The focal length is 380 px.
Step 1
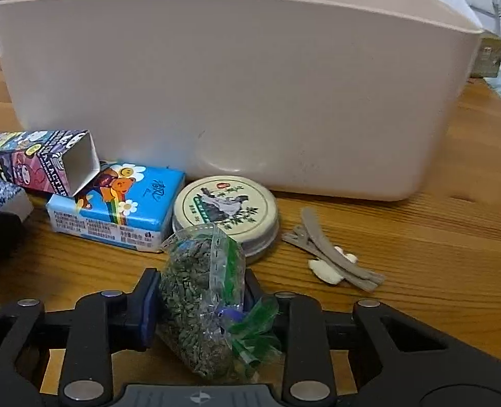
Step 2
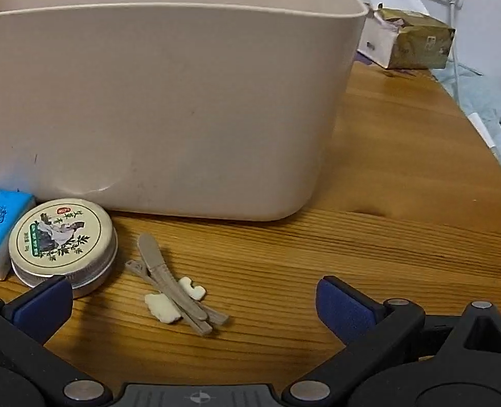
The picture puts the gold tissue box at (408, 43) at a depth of 412 millimetres.
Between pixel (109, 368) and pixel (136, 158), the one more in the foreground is pixel (109, 368).
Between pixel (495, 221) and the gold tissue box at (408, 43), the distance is 271 millimetres.
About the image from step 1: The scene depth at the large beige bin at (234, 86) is 180 millimetres.
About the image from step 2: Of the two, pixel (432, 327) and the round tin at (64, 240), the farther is the round tin at (64, 240).
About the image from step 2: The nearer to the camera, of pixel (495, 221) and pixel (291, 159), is pixel (291, 159).
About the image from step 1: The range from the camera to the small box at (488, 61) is 447 millimetres.
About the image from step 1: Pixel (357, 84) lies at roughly 174 millimetres from the camera.
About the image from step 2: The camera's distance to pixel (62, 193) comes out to 185 millimetres.
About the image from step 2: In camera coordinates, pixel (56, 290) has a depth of 103 millimetres.
